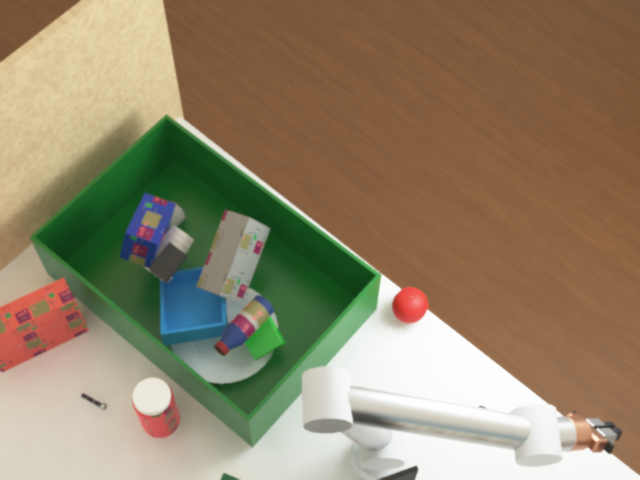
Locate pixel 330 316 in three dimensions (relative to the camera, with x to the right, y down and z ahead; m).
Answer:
(0.022, 0.164, 2.226)

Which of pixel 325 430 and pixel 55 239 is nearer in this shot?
pixel 325 430

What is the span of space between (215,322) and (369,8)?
64.29 inches

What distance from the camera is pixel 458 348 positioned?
7.213 feet

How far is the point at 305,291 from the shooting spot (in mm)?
2252

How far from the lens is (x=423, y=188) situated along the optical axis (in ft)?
10.203

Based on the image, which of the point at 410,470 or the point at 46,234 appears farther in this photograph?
the point at 46,234

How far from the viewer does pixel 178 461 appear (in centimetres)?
207.7

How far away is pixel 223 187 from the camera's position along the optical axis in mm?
2320

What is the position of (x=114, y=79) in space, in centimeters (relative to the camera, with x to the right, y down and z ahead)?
(-42.6, -33.3, 215.6)

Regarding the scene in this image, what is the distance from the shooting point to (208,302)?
2.189m

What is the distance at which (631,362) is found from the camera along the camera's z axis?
285.8 centimetres

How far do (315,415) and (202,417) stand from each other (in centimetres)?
46.1

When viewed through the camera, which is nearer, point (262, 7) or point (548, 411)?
point (548, 411)

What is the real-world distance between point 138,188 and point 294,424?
0.651 meters

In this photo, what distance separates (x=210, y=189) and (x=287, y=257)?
24.8 centimetres

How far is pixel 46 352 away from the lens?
2.181 metres
